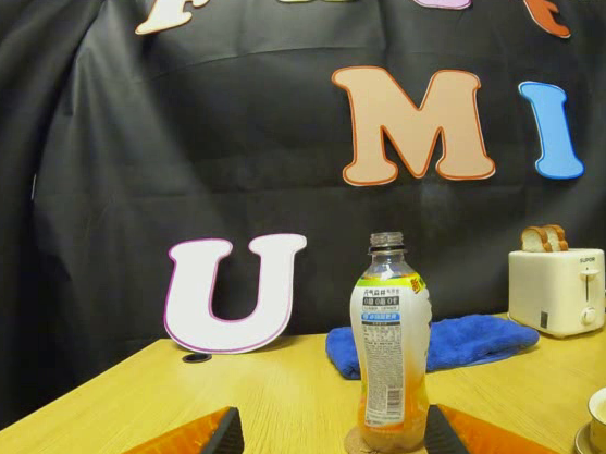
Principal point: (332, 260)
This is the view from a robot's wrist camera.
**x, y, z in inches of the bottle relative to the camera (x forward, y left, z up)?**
[8.4, -1.4, -1.2]

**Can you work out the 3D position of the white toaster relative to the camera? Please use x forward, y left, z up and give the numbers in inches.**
[17.7, -13.2, -1.2]

